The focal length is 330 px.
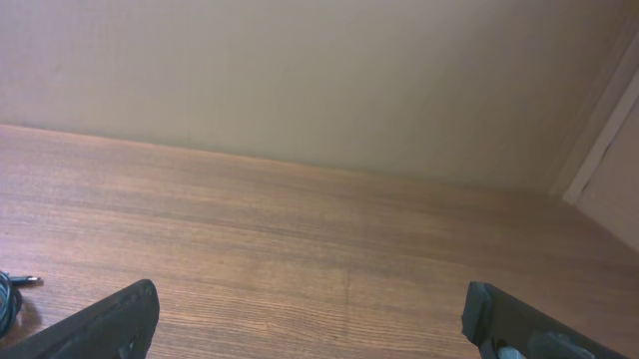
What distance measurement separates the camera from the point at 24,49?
1.819ft

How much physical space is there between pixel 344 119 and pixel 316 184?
140 mm

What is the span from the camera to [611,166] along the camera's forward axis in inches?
22.89

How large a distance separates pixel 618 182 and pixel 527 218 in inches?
6.91

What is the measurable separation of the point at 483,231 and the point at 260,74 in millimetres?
450

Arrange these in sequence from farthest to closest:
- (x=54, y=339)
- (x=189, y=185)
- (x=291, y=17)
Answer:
(x=291, y=17) → (x=189, y=185) → (x=54, y=339)

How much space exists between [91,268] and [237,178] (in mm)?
254

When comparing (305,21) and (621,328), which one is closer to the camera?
(621,328)

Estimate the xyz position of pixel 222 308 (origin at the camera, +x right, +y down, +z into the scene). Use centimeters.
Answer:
(-8.9, 12.3, 30.5)

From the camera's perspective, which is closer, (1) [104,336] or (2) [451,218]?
(1) [104,336]

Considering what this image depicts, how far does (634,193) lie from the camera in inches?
20.77

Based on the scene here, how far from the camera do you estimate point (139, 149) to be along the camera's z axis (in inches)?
23.08

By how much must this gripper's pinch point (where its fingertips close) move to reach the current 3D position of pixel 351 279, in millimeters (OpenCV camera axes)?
(40, 79, 268)

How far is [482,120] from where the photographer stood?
0.599 metres

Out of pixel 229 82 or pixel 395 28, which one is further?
pixel 229 82

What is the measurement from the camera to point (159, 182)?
492mm

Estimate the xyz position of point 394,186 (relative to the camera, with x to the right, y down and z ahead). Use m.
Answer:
(0.144, 0.015, 0.592)

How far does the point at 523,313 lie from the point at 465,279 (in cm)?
35.8

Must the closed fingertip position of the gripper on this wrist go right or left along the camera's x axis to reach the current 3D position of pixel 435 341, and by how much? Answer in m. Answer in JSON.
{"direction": "right", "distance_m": 0.114}

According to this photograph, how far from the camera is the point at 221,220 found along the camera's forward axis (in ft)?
1.403

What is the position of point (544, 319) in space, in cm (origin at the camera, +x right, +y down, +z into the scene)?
(4.9, 3.0, 6.8)

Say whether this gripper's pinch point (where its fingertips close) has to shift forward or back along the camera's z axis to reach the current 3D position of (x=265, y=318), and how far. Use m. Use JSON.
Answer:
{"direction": "forward", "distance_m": 0.206}

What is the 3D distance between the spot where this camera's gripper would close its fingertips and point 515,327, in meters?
0.051

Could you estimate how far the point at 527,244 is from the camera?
480mm

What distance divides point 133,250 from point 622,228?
0.738 meters

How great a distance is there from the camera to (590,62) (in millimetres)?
554

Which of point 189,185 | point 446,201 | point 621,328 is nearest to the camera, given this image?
point 621,328
